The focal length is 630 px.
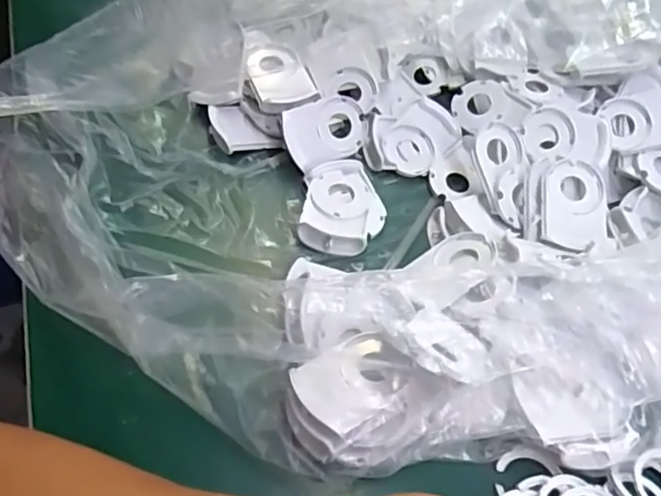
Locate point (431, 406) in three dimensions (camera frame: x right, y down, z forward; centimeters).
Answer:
(6.6, 10.3, 40.7)

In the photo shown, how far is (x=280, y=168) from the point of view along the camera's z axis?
58.3 cm

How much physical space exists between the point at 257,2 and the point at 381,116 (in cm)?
20.0

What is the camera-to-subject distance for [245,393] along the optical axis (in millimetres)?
424

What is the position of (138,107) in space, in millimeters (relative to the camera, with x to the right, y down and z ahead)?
(-178, -131, 581)

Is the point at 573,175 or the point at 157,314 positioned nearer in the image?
the point at 157,314

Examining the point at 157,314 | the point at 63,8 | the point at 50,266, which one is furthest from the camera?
the point at 63,8

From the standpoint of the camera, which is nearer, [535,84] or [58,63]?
[58,63]

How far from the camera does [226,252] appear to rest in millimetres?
510

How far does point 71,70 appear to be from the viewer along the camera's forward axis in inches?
21.53

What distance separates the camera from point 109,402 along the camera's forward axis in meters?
0.443

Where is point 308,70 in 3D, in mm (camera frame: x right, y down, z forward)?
(-20, -163, 576)

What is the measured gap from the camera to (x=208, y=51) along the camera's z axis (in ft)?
2.091

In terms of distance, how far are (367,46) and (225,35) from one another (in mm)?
145

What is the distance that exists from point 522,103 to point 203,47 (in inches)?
12.80

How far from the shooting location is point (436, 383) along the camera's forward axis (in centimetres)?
41.0

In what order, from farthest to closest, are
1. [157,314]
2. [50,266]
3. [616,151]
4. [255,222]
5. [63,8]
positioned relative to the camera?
[63,8] > [616,151] > [255,222] > [50,266] > [157,314]

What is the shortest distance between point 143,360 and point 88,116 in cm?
23.1

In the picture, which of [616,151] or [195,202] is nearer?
[195,202]

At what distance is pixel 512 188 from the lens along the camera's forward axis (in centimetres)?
56.0

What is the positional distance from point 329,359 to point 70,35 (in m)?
0.357

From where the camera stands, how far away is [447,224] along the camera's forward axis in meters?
0.552

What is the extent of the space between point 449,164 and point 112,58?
1.109 feet
